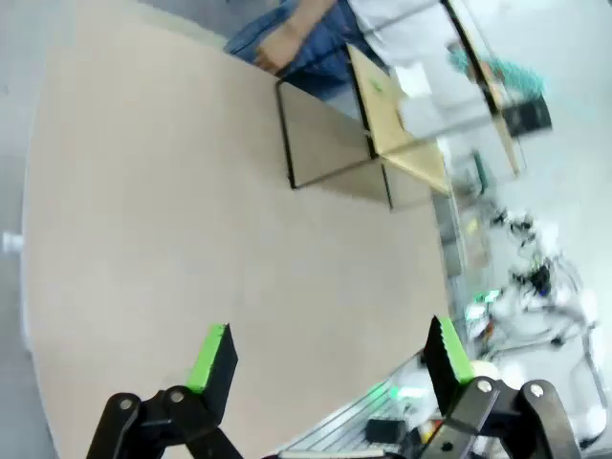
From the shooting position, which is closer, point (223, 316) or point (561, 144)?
point (223, 316)

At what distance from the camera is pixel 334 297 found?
1.953 feet

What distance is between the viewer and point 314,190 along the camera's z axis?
0.614 metres

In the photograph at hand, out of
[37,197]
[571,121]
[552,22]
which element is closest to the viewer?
[37,197]

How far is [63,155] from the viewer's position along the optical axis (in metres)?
0.282

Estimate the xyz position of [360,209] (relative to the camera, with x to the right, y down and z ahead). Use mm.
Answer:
(118, -53, 740)

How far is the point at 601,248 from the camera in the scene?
241.2cm

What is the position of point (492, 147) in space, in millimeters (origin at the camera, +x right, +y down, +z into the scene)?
(1814, -844, 2960)

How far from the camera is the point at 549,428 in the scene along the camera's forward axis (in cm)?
6.7

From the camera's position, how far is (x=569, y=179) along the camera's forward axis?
2599 millimetres

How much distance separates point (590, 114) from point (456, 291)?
2456 mm

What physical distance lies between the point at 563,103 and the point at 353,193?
324.1 centimetres

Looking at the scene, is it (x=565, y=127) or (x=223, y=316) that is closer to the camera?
(x=223, y=316)

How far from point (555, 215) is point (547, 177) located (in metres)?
0.374

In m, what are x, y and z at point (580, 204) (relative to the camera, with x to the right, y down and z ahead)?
(2.601, -0.289, 2.539)

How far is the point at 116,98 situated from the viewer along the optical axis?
0.341m

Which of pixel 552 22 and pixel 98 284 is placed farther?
pixel 552 22

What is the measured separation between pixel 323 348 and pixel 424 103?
46.4cm

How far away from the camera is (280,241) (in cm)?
51.5

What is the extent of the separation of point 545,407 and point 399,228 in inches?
33.08

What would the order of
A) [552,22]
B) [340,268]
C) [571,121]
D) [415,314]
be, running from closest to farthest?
[340,268] < [415,314] < [552,22] < [571,121]

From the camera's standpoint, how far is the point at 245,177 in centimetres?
48.3

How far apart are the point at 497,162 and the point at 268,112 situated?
3.095 metres
